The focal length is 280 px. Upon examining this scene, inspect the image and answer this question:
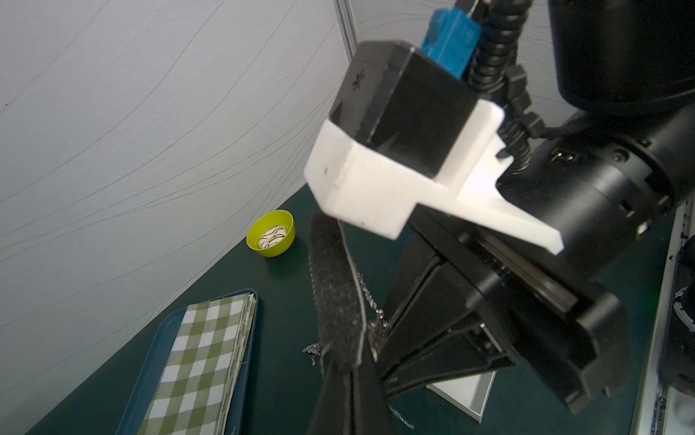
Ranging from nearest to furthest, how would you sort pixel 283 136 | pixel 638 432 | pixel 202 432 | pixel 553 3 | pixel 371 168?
1. pixel 371 168
2. pixel 553 3
3. pixel 638 432
4. pixel 202 432
5. pixel 283 136

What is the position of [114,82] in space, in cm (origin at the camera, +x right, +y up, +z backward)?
(-40.7, 22.2, -48.4)

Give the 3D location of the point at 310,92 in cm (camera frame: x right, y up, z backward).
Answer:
(-10.3, 32.7, -77.2)

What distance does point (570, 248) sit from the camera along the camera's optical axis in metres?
0.114

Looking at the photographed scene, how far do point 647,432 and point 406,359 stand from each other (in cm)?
36.3

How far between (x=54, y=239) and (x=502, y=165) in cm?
68.5

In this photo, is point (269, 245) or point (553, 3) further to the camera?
point (269, 245)

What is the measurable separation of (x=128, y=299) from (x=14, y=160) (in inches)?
11.93

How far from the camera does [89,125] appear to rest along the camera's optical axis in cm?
47.9

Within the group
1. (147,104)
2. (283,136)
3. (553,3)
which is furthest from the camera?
(283,136)

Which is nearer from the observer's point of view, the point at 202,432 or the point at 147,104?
the point at 202,432

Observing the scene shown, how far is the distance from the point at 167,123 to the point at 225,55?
18.2 centimetres

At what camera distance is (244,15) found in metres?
0.594

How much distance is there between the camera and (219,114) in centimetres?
62.2

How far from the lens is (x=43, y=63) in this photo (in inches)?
16.52

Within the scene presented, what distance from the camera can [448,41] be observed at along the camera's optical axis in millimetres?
75

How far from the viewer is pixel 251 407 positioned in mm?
449

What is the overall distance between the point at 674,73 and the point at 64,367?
86.7cm

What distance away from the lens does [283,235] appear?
2.108ft

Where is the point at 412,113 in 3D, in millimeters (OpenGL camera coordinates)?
(16, 24, -68)

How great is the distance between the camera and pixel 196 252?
2.236 ft

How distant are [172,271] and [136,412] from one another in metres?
0.253

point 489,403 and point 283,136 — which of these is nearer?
point 489,403
